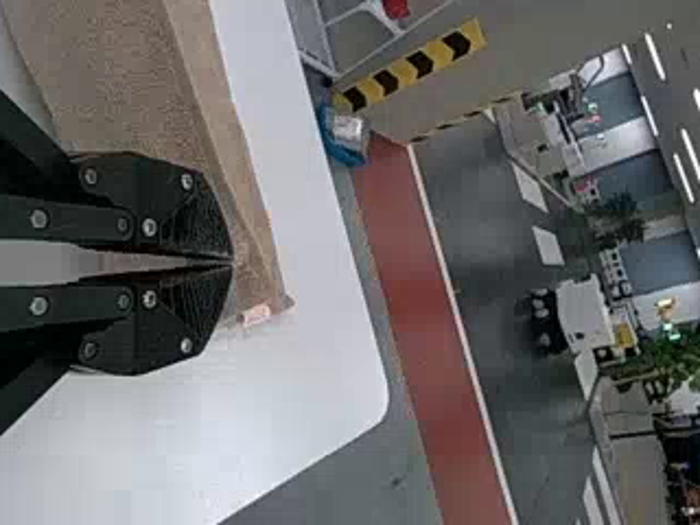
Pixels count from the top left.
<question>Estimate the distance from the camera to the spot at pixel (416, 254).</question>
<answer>approx. 9.1ft</answer>
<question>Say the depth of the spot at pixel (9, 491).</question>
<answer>approx. 0.8ft</answer>
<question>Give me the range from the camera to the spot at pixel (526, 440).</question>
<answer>approx. 11.4ft</answer>
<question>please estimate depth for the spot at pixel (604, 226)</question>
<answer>approx. 43.0ft</answer>
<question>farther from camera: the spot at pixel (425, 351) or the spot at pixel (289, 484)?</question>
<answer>the spot at pixel (425, 351)</answer>
